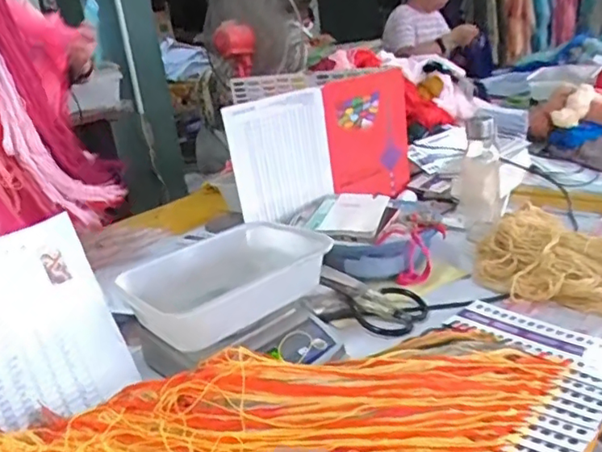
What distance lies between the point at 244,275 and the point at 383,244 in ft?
0.727

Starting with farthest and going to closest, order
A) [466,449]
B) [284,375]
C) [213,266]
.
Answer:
[213,266] → [284,375] → [466,449]

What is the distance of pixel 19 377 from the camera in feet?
2.222

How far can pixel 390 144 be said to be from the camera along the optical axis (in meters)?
1.161

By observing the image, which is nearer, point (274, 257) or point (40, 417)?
point (40, 417)

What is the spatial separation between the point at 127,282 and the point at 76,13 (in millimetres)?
1690

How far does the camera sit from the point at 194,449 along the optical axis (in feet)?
1.945

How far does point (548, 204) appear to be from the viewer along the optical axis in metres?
1.171

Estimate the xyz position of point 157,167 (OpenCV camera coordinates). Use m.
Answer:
(-0.619, -0.253, 2.480)

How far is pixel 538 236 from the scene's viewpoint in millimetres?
914

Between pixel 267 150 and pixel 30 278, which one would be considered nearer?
pixel 30 278

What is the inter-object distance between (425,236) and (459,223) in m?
0.214

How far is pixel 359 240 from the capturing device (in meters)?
0.924

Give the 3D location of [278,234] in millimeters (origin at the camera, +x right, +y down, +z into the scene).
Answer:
(-35, 13, 875)

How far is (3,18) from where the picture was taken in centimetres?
94.5

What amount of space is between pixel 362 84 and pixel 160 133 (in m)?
1.565

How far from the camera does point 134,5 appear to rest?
6.905 ft

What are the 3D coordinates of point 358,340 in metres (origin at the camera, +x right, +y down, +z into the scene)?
(0.083, 0.163, 0.822)

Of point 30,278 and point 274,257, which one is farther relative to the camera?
point 274,257

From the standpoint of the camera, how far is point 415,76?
150.2cm

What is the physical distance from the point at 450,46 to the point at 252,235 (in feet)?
4.520

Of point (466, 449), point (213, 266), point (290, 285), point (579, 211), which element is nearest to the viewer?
point (466, 449)

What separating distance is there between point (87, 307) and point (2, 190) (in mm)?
418
